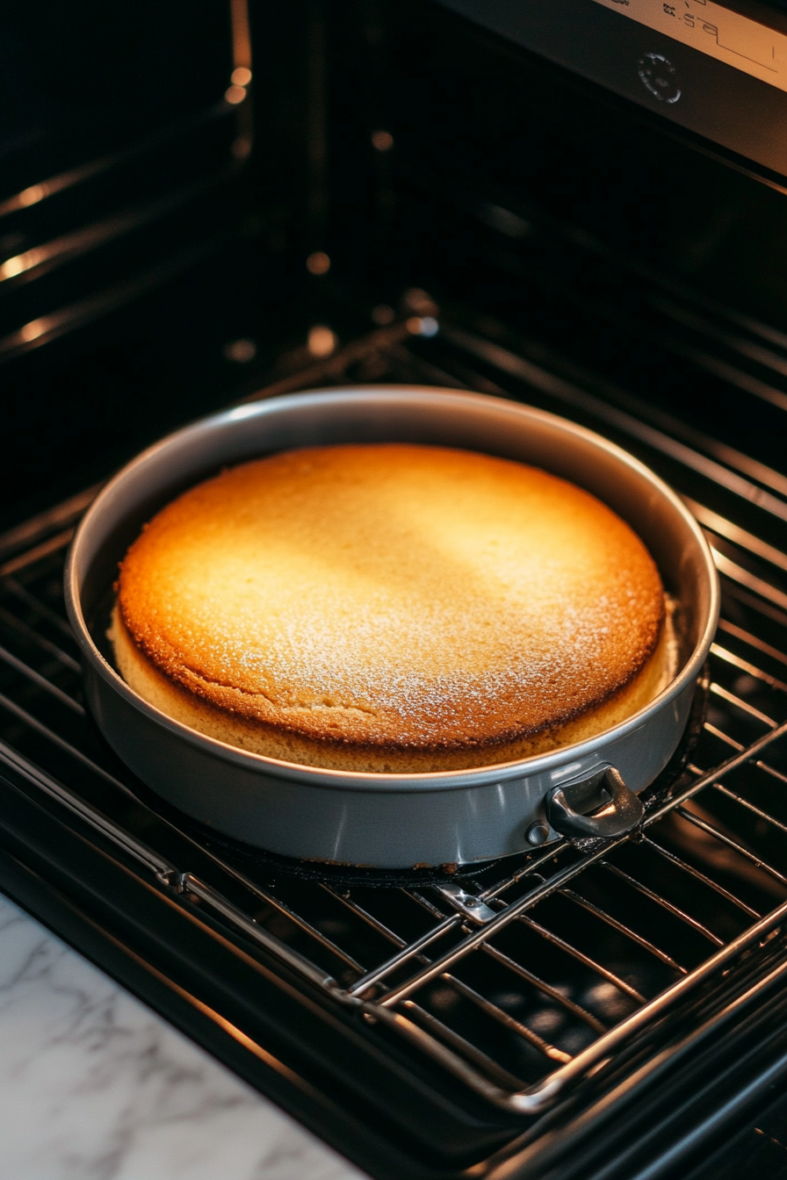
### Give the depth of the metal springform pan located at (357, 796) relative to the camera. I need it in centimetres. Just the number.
66.5

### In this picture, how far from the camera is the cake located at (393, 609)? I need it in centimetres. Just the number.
75.3

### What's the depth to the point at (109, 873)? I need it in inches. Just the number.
26.7

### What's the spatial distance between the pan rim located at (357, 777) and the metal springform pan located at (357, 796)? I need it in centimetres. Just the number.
1.5

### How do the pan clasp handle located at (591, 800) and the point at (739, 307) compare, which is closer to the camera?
pan clasp handle located at (591, 800)

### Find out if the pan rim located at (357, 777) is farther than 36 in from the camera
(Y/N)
N

